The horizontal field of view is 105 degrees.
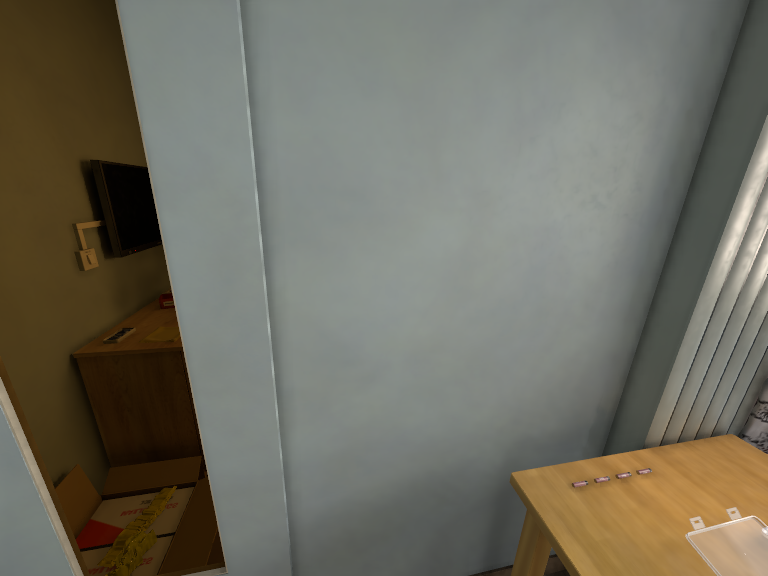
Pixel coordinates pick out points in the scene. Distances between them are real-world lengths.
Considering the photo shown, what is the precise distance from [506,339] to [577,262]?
276 millimetres

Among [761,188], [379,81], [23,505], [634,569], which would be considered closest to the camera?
[379,81]

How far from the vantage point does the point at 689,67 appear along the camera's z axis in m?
0.683

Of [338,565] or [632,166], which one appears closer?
[632,166]

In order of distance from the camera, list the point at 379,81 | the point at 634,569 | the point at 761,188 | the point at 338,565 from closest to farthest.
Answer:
the point at 379,81 → the point at 634,569 → the point at 761,188 → the point at 338,565

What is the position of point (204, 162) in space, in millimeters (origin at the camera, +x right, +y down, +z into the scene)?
(-321, -224, 527)

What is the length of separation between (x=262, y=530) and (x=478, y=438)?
665 mm

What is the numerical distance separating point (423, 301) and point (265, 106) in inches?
20.37

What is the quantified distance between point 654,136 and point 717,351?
0.641 m

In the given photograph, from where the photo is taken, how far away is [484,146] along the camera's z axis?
0.643 m

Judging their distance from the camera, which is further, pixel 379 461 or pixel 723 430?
pixel 723 430

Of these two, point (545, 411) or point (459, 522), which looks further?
point (459, 522)

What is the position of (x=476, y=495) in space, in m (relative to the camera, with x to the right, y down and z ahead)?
(0.310, 0.694, 0.987)

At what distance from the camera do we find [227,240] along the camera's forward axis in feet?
1.880

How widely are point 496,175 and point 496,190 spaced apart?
3.3cm

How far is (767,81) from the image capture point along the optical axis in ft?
2.102

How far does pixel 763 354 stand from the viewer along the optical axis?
896 mm

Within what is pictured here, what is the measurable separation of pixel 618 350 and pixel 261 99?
1.155m

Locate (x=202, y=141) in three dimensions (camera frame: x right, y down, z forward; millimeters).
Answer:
(-318, -257, 517)

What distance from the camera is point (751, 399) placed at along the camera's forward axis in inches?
37.33

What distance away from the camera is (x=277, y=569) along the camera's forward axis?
0.869m

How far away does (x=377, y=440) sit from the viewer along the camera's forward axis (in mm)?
830

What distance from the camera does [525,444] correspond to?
3.147 feet
